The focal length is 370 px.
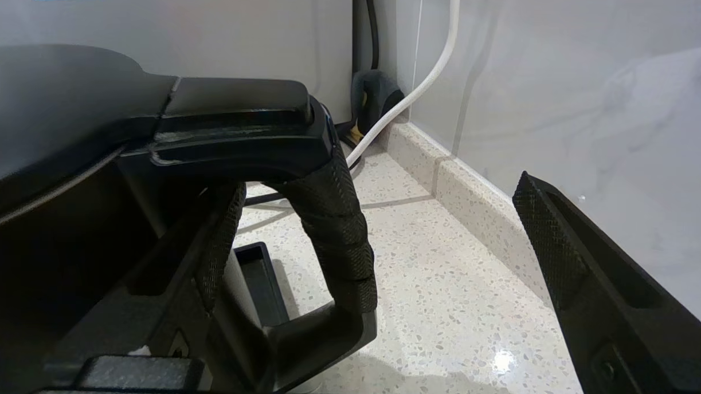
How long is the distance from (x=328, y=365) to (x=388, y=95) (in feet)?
0.974

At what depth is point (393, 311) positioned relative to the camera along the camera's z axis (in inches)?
10.61

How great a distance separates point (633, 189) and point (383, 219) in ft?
0.636

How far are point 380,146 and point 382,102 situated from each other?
6.1cm

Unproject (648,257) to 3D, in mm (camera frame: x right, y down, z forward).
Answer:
(170, 35, 207)

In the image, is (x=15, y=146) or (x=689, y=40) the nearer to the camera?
(x=15, y=146)

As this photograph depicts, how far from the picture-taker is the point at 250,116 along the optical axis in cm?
9.8

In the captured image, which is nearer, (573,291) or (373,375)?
(573,291)

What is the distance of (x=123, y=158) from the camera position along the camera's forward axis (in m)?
0.089

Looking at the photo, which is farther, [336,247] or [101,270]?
[336,247]

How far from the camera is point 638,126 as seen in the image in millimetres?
195

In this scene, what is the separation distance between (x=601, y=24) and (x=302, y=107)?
0.631ft

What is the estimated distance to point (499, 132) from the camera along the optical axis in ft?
0.948

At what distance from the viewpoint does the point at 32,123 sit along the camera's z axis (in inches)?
3.58

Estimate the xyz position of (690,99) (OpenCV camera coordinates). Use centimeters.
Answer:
(16.0, -4.6, 17.1)

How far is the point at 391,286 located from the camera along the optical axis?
0.287 meters

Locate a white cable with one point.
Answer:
[434,74]

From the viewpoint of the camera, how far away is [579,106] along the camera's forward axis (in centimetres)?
22.3
